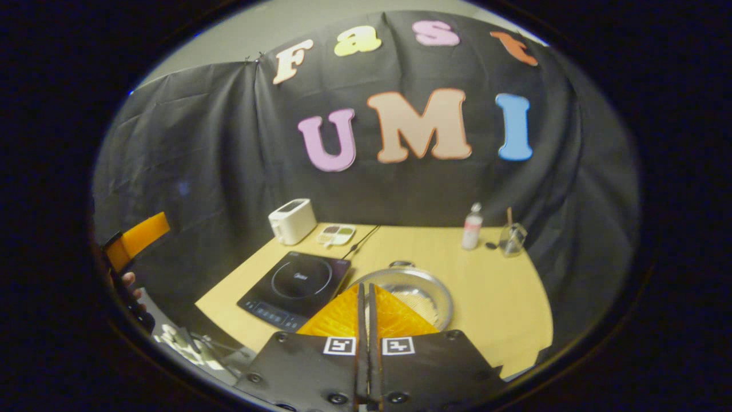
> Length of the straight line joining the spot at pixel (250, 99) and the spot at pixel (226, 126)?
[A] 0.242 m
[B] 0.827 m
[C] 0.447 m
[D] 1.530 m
A
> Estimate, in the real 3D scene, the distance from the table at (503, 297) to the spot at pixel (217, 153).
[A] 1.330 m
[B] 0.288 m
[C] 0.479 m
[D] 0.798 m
A
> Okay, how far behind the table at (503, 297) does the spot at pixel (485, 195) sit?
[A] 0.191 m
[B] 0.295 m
B
